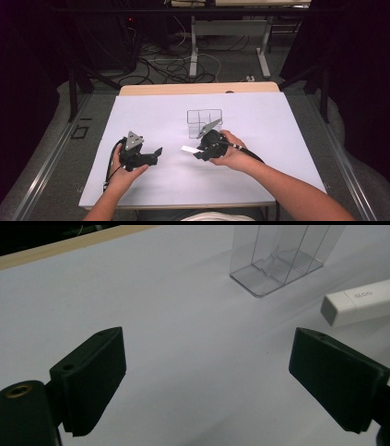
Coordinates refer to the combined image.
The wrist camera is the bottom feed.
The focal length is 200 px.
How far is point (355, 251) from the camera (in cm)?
30.2
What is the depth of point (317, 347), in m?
0.086
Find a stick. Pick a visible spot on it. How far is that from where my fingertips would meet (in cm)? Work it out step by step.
Where the fingertips would meet: at (212, 338), depth ≈ 11.2 cm
Stick: at (359, 302), depth ≈ 13.9 cm
Forward = object depth - fingertip depth = 13.9 - 11.2 = 2.7 cm
Right of the fingertips ≈ 10.5 cm
Down from the fingertips ≈ -2.6 cm
Distance = sqrt(forward^2 + right^2 + down^2) = sqrt(2.7^2 + 10.5^2 + (-2.6)^2) = 11.1 cm
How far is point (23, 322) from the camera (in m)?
0.227
